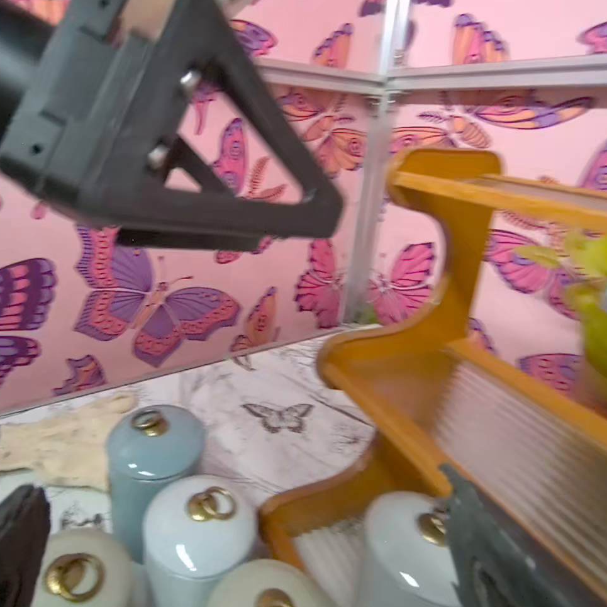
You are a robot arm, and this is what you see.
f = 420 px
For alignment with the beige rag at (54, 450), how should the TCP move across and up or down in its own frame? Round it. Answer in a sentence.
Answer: Go 0.19 m to the left and 0.26 m down.
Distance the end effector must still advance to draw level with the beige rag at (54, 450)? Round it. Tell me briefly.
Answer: Around 0.24 m to go.
